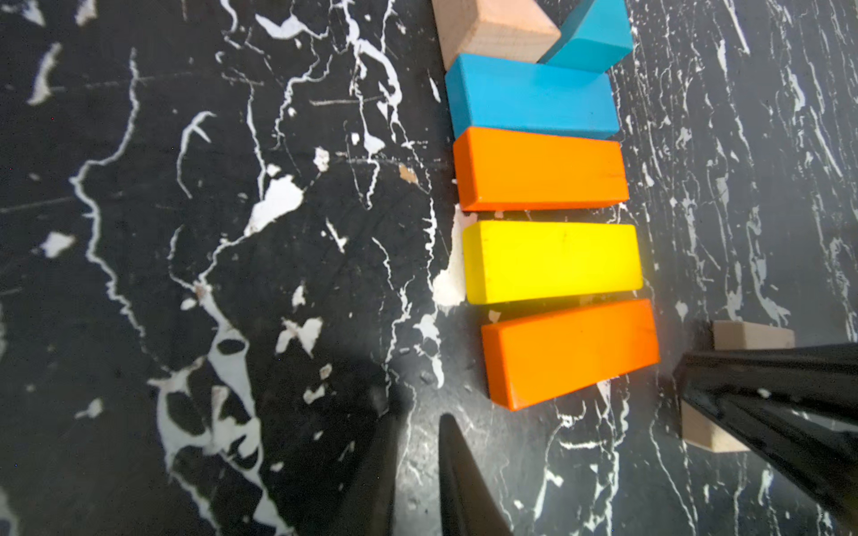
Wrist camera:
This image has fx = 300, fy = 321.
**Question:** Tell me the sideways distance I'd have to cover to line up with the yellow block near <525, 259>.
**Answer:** 1.6 inches to the right

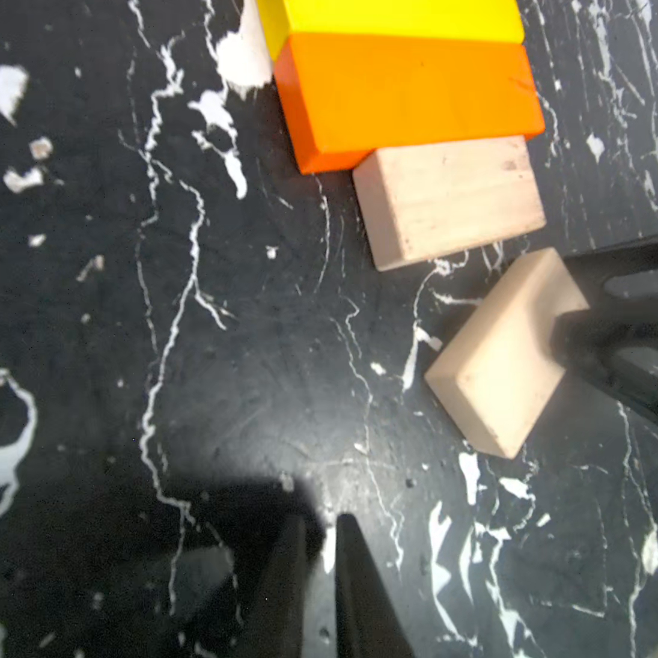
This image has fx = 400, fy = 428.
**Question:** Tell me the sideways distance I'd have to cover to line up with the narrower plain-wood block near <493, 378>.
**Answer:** 1.8 inches to the right

